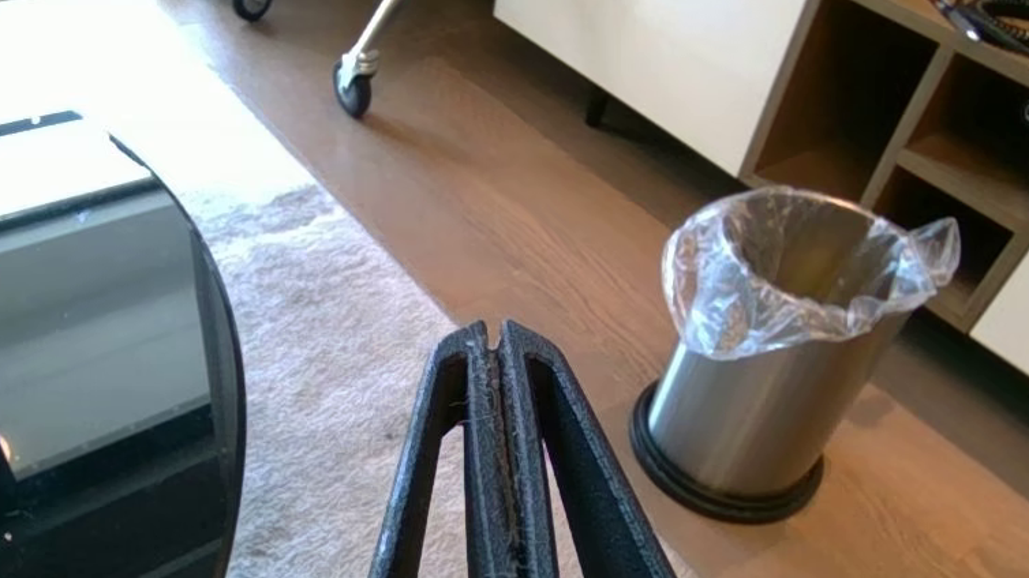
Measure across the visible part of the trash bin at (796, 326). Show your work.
Actual size ≈ 36.3 cm
Edges: (757, 520), (824, 195)
Apparent size = √((824 − 757)² + (520 − 195)²) = 332 px
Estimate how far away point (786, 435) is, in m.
0.936
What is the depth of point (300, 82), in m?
1.649
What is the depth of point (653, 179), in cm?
151.9
